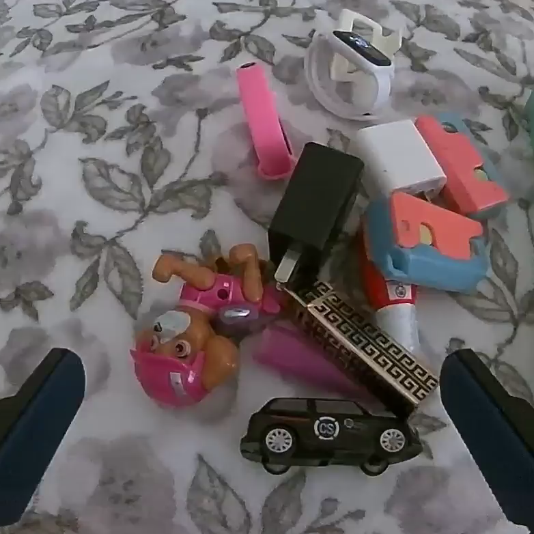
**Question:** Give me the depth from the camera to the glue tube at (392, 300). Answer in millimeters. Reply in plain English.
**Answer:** From the viewpoint of this photo, the glue tube at (392, 300) is 186 millimeters away.

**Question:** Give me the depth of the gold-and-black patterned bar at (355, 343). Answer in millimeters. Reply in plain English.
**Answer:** From the viewpoint of this photo, the gold-and-black patterned bar at (355, 343) is 169 millimeters away.

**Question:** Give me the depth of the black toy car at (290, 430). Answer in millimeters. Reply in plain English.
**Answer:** From the viewpoint of this photo, the black toy car at (290, 430) is 147 millimeters away.

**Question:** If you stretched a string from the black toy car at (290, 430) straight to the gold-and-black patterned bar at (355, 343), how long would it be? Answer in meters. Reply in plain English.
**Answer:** distance from the black toy car at (290, 430) to the gold-and-black patterned bar at (355, 343) is roughly 0.05 meters

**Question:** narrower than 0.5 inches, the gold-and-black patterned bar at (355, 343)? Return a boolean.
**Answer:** False

